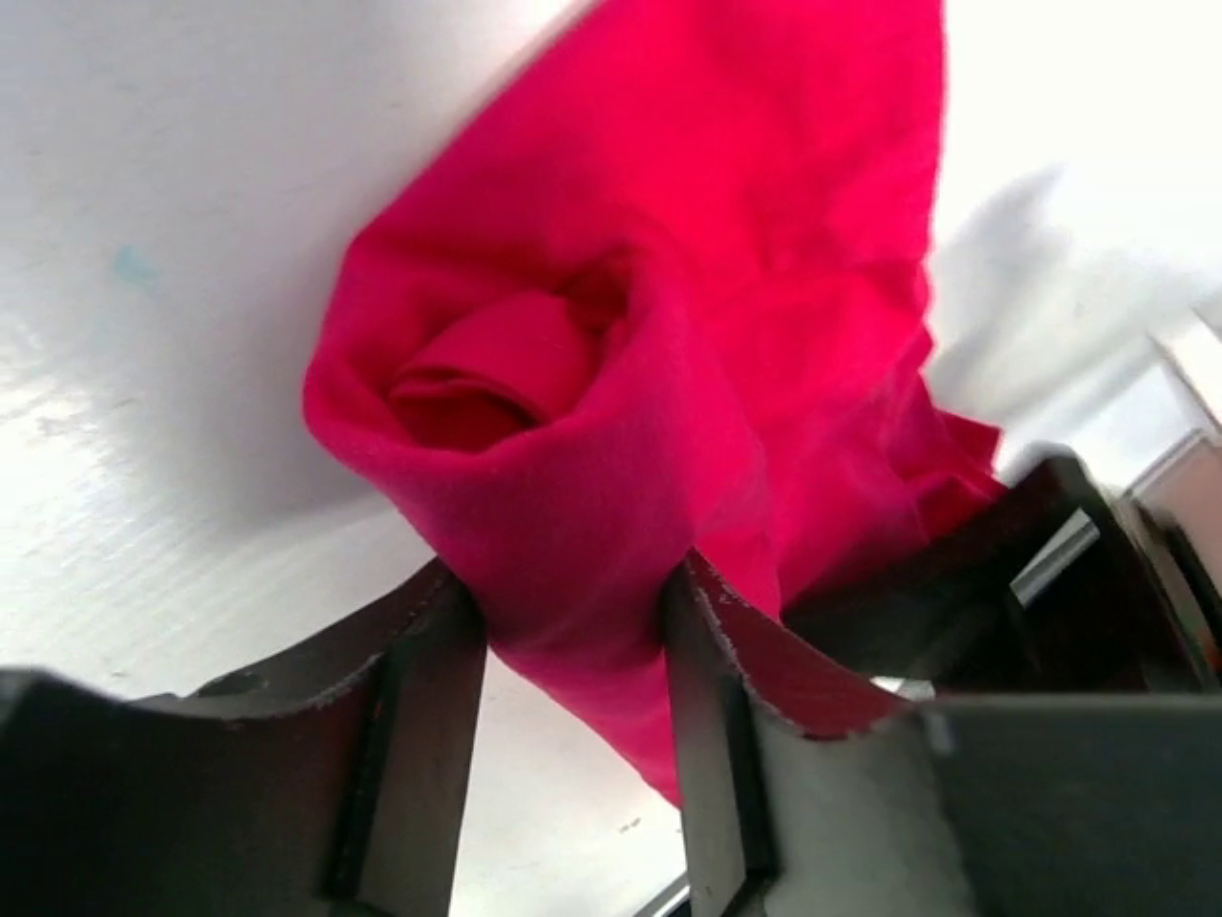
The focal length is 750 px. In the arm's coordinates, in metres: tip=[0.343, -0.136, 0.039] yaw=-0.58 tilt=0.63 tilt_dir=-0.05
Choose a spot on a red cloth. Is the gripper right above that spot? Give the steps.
Red cloth: pixel (625, 339)
Where the gripper would land: (578, 552)
Gap right in the image ≈ 0.012 m
Gap up in the image ≈ 0.042 m
Image right, in the arm's axes = (cos(yaw), sin(yaw)) = (cos(-0.58), sin(-0.58)) = (0.836, -0.548)
Image up, in the arm's axes = (-sin(yaw), cos(yaw)) = (0.548, 0.836)
Move = gap right × image right + gap up × image up = 0.012 × (0.836, -0.548) + 0.042 × (0.548, 0.836) = (0.033, 0.029) m
New position = tip + move = (0.343, -0.136) + (0.033, 0.029) = (0.376, -0.107) m
Length of the move = √(0.033² + 0.029²) = 0.044 m
Lined up (within 0.02 m)? 0.044 ≥ 0.02, so no
